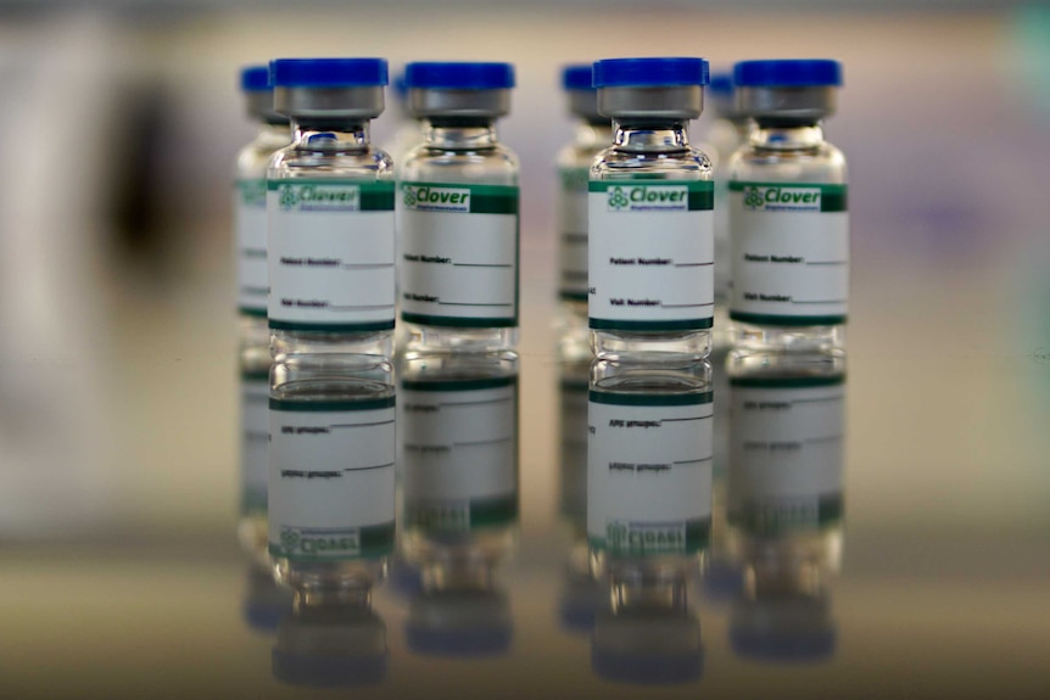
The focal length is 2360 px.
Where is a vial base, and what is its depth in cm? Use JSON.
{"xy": [651, 346], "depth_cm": 31.4}
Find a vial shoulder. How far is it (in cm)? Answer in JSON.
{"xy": [652, 164], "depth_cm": 31.0}
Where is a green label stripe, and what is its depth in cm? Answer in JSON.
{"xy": [367, 189], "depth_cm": 30.2}
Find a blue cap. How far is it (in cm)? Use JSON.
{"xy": [328, 72], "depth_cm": 29.8}
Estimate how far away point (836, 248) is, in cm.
32.8
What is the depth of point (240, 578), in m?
0.225
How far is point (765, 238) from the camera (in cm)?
32.9
